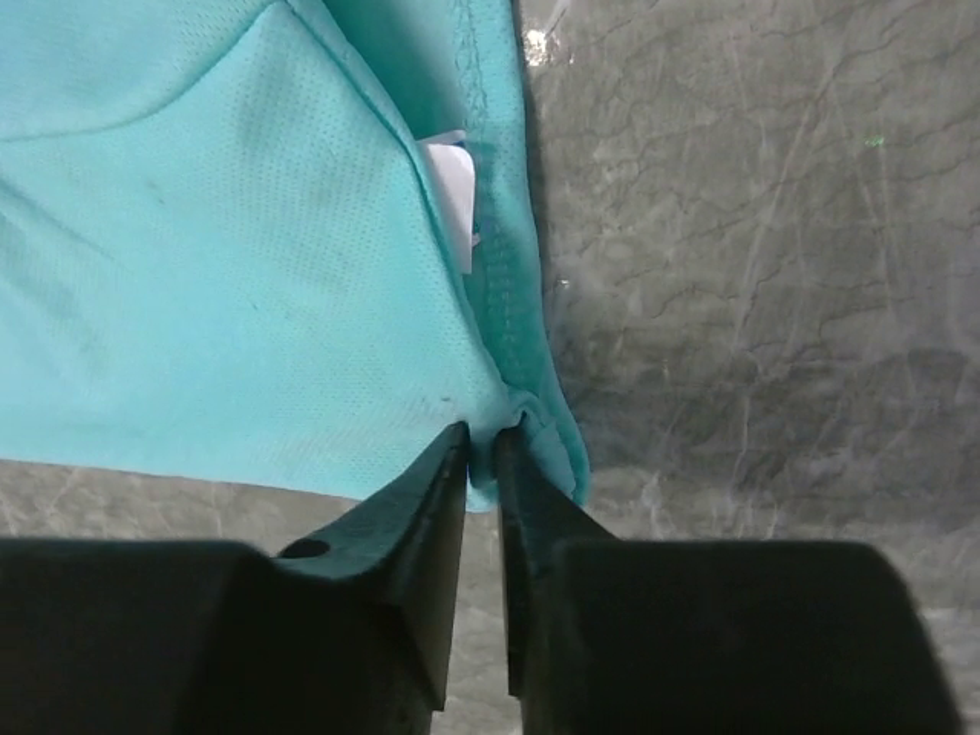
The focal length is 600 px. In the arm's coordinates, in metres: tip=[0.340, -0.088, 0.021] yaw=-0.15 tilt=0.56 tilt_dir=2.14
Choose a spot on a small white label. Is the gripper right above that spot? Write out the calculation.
Small white label: at (447, 172)
Where the gripper would land: (480, 438)
Gap right in the image ≈ -0.007 m
Gap up in the image ≈ 0.063 m
Image right, in the arm's axes = (cos(yaw), sin(yaw)) = (cos(-0.15), sin(-0.15)) = (0.989, -0.149)
Image up, in the arm's axes = (-sin(yaw), cos(yaw)) = (0.149, 0.989)
Move = gap right · image right + gap up · image up = -0.007 · (0.989, -0.149) + 0.063 · (0.149, 0.989) = (0.002, 0.063) m
Goal = tip + move = (0.340, -0.088) + (0.002, 0.063) = (0.342, -0.025) m
Length of the move = √(0.002² + 0.063²) = 0.063 m
Lined up (within 0.02 m)? 0.063 ≥ 0.02, so no
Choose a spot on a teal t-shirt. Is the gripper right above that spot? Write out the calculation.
Teal t-shirt: at (215, 290)
Where the gripper would land: (480, 438)
Gap right in the image ≈ -0.084 m
Gap up in the image ≈ 0.026 m
Image right, in the arm's axes = (cos(yaw), sin(yaw)) = (cos(-0.15), sin(-0.15)) = (0.989, -0.149)
Image up, in the arm's axes = (-sin(yaw), cos(yaw)) = (0.149, 0.989)
Move = gap right · image right + gap up · image up = -0.084 · (0.989, -0.149) + 0.026 · (0.149, 0.989) = (-0.079, 0.038) m
Goal = tip + move = (0.340, -0.088) + (-0.079, 0.038) = (0.261, -0.050) m
Length of the move = √((-0.079)² + 0.038²) = 0.088 m
Lined up (within 0.02 m)? 0.088 ≥ 0.02, so no
